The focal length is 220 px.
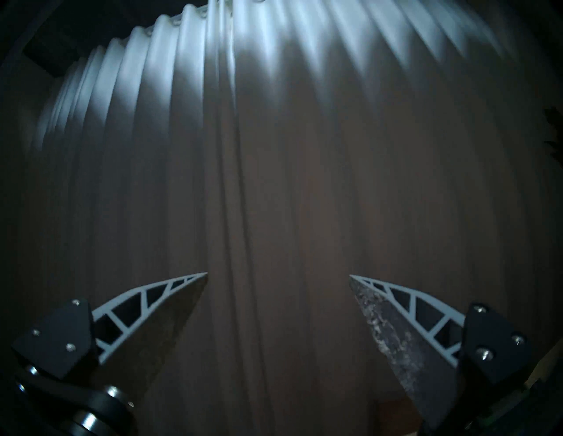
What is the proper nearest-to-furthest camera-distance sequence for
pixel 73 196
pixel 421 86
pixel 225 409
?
pixel 225 409 < pixel 421 86 < pixel 73 196

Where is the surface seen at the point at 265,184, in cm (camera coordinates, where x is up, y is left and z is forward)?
(14.1, 5.6, 90.7)

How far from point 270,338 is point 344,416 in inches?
17.57

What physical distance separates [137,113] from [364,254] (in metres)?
1.349

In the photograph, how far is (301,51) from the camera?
1.020m

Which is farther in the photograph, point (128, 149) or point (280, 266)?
point (128, 149)

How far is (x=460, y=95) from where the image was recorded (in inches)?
33.14

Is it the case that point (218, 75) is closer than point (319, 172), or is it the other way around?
point (319, 172)

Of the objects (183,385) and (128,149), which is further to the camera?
(128,149)

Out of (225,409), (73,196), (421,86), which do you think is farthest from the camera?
(73,196)

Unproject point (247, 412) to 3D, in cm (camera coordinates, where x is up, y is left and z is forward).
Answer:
(-77.3, 12.3, 73.0)

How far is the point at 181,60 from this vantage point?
108.1 cm

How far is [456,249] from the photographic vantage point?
780mm

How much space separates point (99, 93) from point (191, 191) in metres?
1.094

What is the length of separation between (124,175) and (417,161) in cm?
138.6

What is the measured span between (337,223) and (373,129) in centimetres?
47.7

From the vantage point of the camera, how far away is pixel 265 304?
31.47 inches

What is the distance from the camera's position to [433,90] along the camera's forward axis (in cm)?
87.9

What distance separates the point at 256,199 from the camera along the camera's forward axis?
889 mm

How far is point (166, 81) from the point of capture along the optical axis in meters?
1.117

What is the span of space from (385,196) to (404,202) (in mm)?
82

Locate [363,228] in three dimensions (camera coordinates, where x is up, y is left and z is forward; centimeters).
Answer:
(-4.8, -34.8, 85.7)

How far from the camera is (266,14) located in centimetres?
113.3
